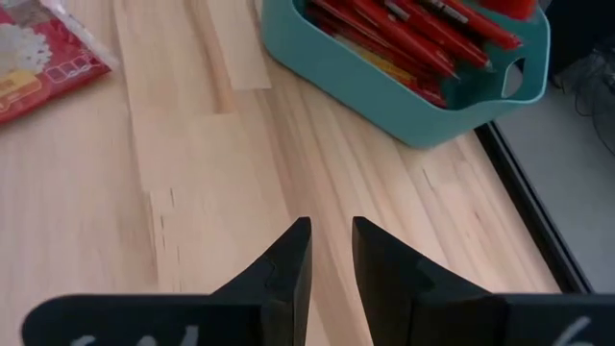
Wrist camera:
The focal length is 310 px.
| the basket at [385, 91] camera distance | 11 inches. |
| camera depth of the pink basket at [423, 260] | No pink basket visible. |
| straight-line distance the spot at [194, 310] to the spot at [271, 81] | 12 inches. |
